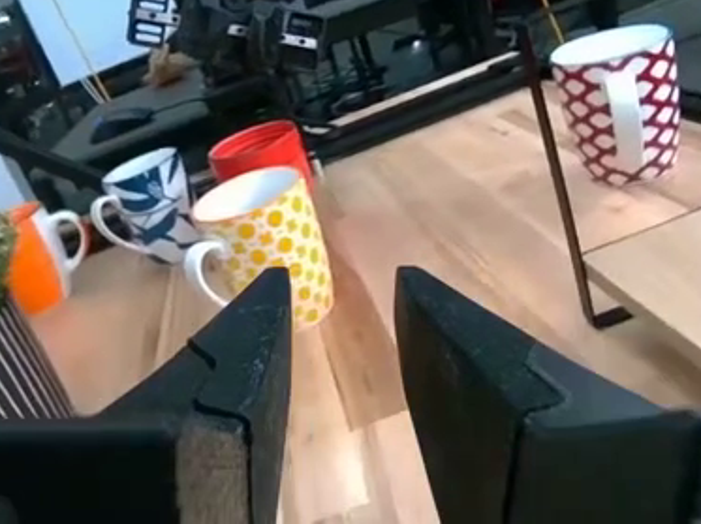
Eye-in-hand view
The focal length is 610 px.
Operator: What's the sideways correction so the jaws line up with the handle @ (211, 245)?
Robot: 2.6 inches to the left.
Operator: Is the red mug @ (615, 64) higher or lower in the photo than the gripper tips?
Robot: Higher.
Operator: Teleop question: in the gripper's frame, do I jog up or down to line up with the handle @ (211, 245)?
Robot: Down.
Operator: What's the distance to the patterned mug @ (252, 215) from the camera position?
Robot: Approximately 16.1 inches.
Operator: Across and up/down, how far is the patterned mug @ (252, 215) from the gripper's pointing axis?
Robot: 1.4 inches to the left, then 4.1 inches down.
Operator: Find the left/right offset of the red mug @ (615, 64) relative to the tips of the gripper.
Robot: 8.5 inches to the right.
